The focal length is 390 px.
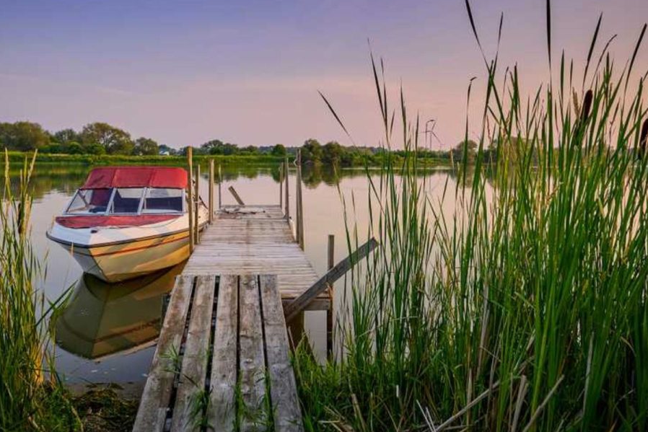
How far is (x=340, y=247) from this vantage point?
1189 cm

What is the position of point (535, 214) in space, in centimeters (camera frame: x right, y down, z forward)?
(75, -1, 146)

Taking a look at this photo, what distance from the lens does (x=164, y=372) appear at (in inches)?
116

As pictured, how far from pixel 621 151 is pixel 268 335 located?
2960 mm

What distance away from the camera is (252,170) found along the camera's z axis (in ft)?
169

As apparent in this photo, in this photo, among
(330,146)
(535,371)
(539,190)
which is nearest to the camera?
(535,371)

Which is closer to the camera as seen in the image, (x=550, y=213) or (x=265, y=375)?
(x=550, y=213)

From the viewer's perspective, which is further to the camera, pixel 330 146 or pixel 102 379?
pixel 330 146

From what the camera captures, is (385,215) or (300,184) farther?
(300,184)

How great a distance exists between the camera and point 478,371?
56.0 inches

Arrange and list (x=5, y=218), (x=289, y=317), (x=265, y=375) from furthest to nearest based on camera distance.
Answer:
(x=289, y=317) → (x=265, y=375) → (x=5, y=218)

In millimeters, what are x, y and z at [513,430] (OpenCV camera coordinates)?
(498, 566, 1123)

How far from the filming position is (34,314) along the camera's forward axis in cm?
193

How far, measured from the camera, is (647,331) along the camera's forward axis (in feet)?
3.59

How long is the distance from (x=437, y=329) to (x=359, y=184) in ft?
88.5

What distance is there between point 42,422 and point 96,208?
800 cm

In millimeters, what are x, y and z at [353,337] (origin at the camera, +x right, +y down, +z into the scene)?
(212, 911, 3066)

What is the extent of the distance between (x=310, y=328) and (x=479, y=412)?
5.76 metres

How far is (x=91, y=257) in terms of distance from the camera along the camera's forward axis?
24.8ft

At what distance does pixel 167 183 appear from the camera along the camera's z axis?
9.72 m

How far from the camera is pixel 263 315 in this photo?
13.0 ft

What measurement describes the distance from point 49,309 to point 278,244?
7.06 m

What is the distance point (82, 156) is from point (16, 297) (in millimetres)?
57566
